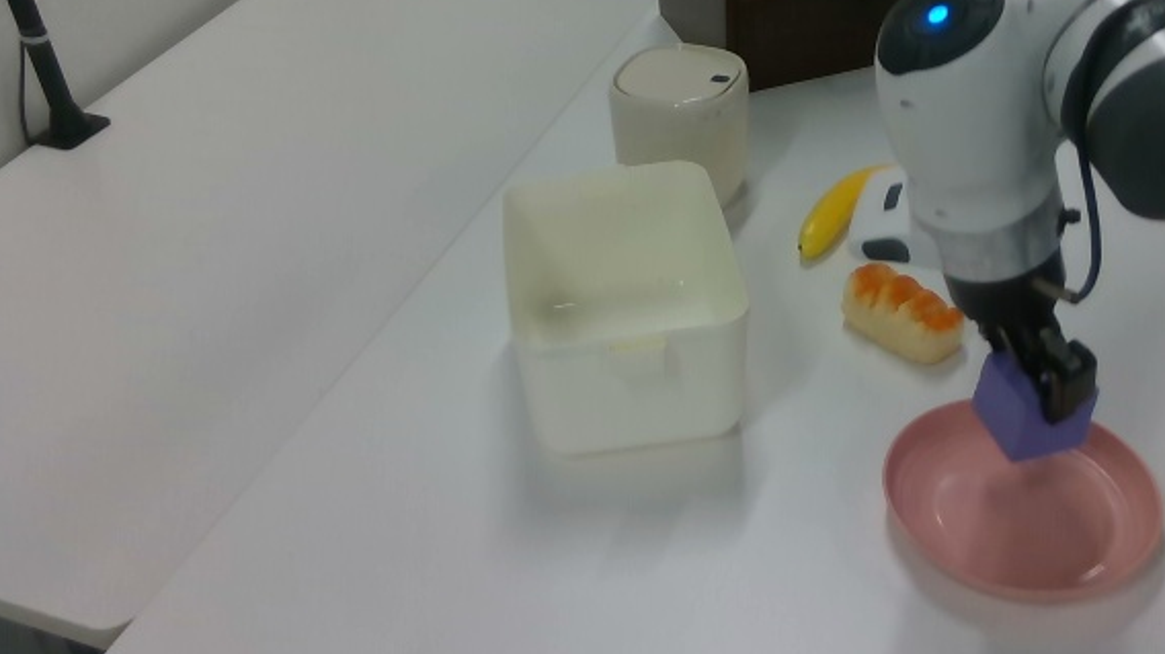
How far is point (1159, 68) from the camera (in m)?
0.619
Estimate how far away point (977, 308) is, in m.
0.793
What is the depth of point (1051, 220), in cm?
73.6
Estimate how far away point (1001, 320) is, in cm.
79.3
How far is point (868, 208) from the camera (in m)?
0.795
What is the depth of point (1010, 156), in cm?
68.4
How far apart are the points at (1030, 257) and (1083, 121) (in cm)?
10.9
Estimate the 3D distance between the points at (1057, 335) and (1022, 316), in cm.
3.5
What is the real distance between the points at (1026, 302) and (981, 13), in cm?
21.5
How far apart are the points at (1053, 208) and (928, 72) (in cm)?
14.1
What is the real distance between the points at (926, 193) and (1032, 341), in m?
0.148
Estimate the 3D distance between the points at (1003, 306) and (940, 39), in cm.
20.8
